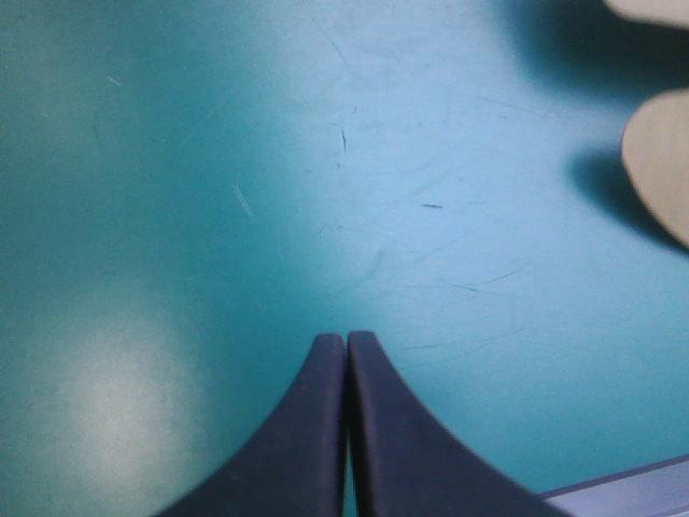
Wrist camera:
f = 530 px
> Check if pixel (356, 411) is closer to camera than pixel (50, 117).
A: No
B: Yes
B: Yes
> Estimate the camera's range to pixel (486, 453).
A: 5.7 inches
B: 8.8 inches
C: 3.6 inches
B: 8.8 inches
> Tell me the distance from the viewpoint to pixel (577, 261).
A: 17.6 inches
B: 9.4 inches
B: 9.4 inches
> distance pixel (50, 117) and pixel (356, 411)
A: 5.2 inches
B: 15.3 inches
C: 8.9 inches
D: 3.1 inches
C: 8.9 inches
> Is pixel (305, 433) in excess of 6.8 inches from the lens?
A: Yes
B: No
B: No
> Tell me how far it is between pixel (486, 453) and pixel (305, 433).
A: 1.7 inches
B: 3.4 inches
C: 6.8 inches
C: 6.8 inches
